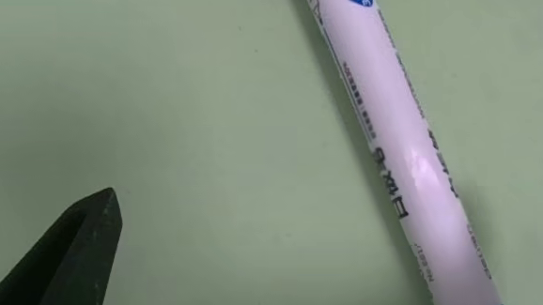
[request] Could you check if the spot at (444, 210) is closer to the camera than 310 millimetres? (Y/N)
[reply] Y.
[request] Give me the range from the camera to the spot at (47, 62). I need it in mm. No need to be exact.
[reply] 178
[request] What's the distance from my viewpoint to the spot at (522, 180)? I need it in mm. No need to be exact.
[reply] 159
